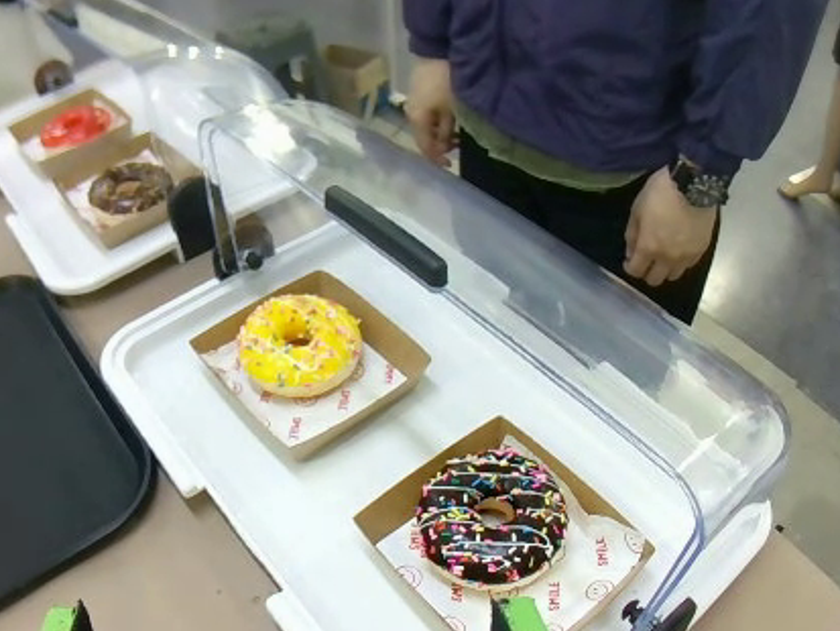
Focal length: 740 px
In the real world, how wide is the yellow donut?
I'd say 9.4 centimeters.
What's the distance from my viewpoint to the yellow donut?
Maybe 58.5 centimeters.
